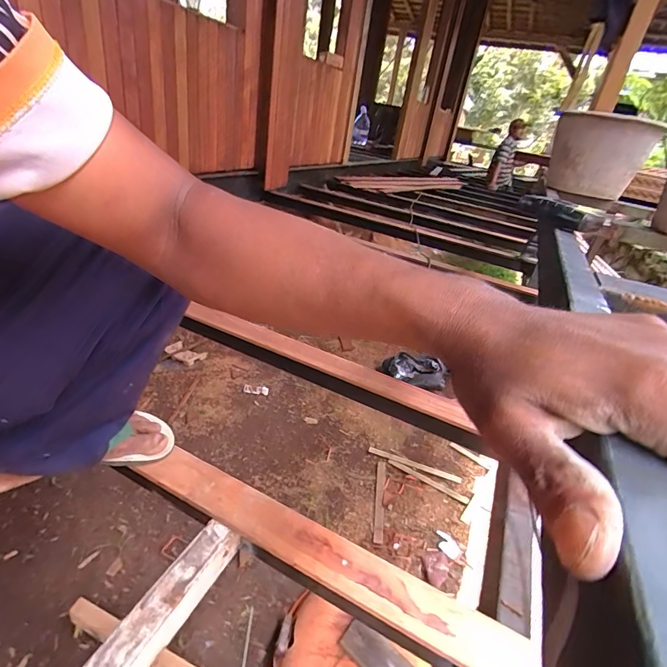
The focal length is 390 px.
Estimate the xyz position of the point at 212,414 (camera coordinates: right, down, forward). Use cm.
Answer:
(-51.5, 34.6, 167.4)

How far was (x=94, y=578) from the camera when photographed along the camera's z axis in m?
1.082

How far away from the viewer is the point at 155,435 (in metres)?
0.600

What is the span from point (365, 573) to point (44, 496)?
1.227m

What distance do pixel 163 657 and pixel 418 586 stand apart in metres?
0.759

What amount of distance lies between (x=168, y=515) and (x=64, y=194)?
127.1 centimetres

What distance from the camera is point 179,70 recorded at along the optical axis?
1.766 metres

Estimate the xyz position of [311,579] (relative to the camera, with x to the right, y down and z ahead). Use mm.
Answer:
(-27, 304, 487)

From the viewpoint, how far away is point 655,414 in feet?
0.455

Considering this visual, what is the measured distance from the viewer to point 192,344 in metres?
2.077

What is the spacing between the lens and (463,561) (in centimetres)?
121.3

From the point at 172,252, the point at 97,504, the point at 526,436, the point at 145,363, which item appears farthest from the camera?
the point at 97,504

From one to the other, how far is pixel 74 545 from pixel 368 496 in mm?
928

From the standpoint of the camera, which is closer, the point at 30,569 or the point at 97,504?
the point at 30,569

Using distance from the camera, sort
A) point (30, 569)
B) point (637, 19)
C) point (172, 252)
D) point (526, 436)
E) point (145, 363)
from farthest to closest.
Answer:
1. point (637, 19)
2. point (30, 569)
3. point (145, 363)
4. point (172, 252)
5. point (526, 436)

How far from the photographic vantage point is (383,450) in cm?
162.8

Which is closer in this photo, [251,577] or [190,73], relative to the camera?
[251,577]

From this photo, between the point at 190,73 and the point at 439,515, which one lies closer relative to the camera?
the point at 439,515

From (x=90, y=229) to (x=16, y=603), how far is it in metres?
1.241

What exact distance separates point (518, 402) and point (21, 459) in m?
0.583

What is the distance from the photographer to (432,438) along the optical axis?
66.46 inches

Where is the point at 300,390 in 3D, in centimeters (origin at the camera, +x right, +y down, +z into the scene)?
(-16.0, 27.8, 191.8)

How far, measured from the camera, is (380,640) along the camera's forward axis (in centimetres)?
94.9
